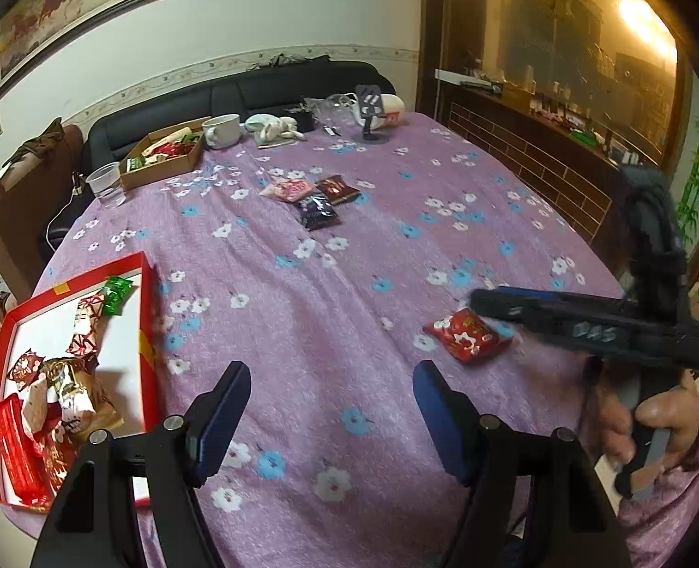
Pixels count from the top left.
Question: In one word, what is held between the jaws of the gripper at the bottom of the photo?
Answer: Nothing

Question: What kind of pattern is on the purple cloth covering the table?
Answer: White and blue flowers

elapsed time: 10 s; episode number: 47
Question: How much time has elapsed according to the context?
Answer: The elapsed time is 10 seconds.

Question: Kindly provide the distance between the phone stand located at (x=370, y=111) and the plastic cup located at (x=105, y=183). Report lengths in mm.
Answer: My estimate is 546 millimetres.

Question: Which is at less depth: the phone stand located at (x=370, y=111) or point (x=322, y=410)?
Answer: Point (x=322, y=410) is nearer.

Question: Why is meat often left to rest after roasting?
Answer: Resting lets the juices settle back through the meat so it stays moist when cut.

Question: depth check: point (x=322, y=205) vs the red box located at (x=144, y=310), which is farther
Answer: That would be point (x=322, y=205).

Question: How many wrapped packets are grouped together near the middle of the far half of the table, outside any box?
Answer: Three packets

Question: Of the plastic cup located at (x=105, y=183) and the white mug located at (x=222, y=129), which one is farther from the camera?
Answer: It's the white mug.

